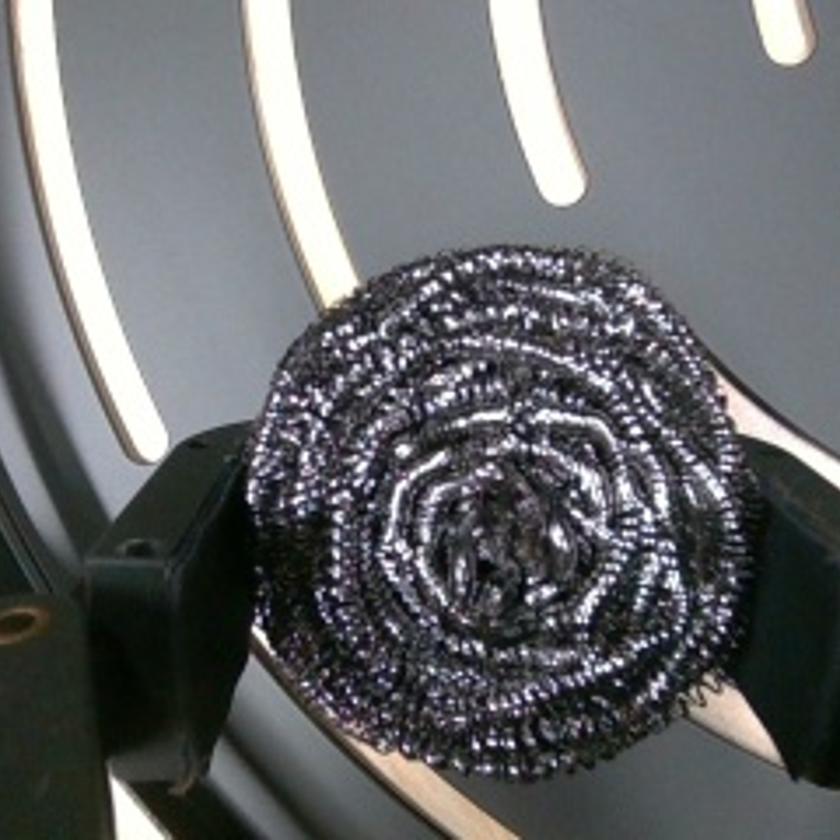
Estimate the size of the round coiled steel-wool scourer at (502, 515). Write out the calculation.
True size ≈ 4.9 cm
Opposite edges: (502, 246), (502, 775)
Size in the image = 775 − 246 = 529 px
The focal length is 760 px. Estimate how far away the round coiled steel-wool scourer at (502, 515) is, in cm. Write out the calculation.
Depth = focal length × true size ÷ size in the image = 760 × 4.9 ÷ 529 = 7.0 cm
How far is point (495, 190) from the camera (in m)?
0.120
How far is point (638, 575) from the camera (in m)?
0.067
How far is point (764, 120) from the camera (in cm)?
11.5
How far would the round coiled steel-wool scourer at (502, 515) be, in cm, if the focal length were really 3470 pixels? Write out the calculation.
Depth = focal length × true size ÷ size in the image = 3470 × 4.9 ÷ 529 = 32.1 cm
